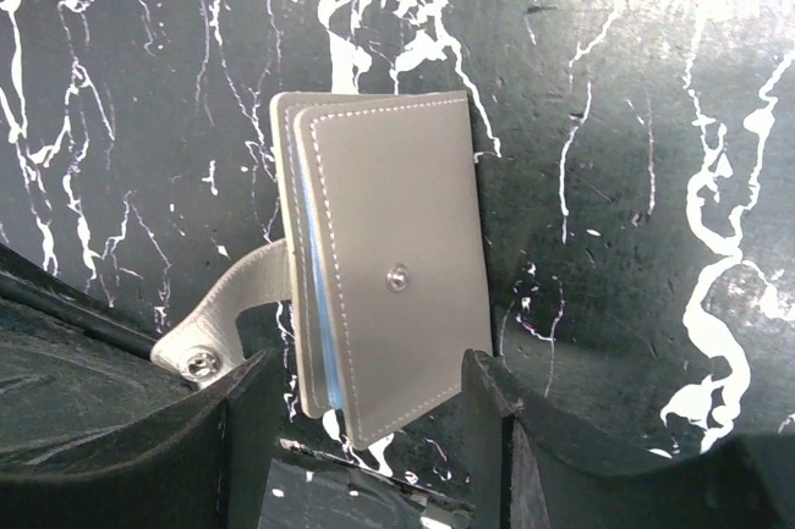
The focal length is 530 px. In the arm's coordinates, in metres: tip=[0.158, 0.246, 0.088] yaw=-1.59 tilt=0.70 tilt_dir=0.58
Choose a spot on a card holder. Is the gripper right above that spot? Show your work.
Card holder: at (383, 280)
Where the gripper would land: (400, 335)
Error right in the picture: about -0.005 m
Error up in the picture: about 0.017 m
Picture right, in the arm's axes = (cos(yaw), sin(yaw)) = (cos(-1.59), sin(-1.59)) = (-0.019, -1.000)
Picture up, in the arm's axes = (-sin(yaw), cos(yaw)) = (1.000, -0.019)
Move = error right * picture right + error up * picture up = -0.005 * (-0.019, -1.000) + 0.017 * (1.000, -0.019) = (0.017, 0.005) m
Target = tip + move = (0.158, 0.246) + (0.017, 0.005) = (0.175, 0.251) m
Length of the move = sqrt(0.017^2 + 0.005^2) = 0.018 m
Lined up (within 0.02 m)? 0.018 < 0.02, so yes
